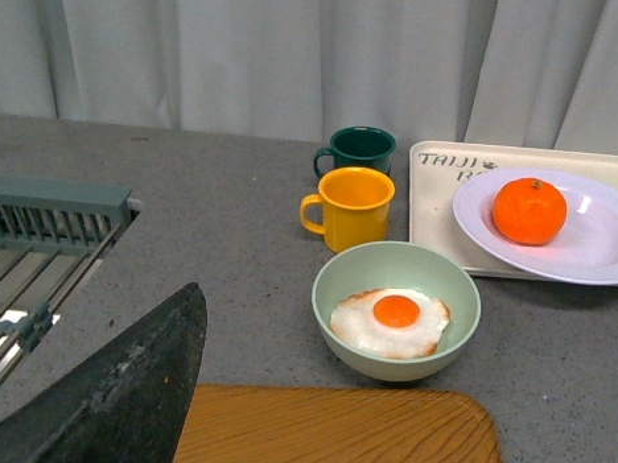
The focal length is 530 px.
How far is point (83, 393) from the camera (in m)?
0.069
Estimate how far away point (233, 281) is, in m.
0.508
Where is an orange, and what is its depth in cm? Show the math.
Pixel: (531, 211)
Opposite edges: (495, 195), (562, 228)
Apparent size = sqrt((562 - 495)^2 + (228 - 195)^2) = 75 px
True size: about 7.6 cm
Depth = focal length * true size / apparent size = 530 * 7.6 / 75 = 53.7 cm
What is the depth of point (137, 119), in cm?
76.9
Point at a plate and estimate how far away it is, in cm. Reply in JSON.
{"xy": [612, 240], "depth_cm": 59.1}
